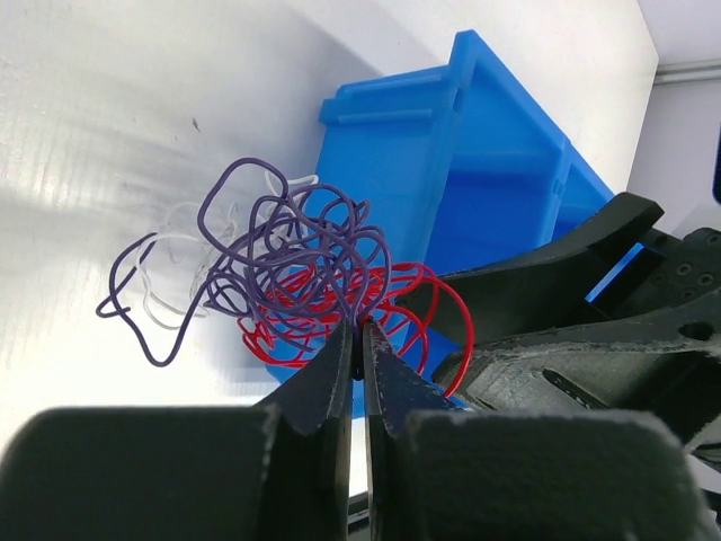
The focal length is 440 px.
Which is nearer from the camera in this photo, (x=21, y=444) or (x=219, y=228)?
(x=21, y=444)

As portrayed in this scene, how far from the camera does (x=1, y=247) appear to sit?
19.5cm

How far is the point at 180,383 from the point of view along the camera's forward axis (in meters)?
0.269

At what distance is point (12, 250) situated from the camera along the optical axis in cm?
19.8

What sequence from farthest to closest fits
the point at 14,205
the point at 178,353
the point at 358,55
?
1. the point at 358,55
2. the point at 178,353
3. the point at 14,205

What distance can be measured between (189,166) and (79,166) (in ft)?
0.177

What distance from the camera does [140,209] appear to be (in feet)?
0.761

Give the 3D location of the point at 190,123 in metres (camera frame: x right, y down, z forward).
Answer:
(-0.095, -0.085, 0.241)

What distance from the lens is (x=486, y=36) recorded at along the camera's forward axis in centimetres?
41.7

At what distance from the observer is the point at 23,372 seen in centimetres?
21.0

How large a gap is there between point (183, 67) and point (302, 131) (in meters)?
0.083

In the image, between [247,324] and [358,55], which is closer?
[247,324]

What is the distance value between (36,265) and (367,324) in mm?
169

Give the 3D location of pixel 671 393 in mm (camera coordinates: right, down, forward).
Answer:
(105, 40, 149)

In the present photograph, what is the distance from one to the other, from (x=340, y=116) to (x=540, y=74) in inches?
13.20

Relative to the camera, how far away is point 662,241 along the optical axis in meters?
0.189

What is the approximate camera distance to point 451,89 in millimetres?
222
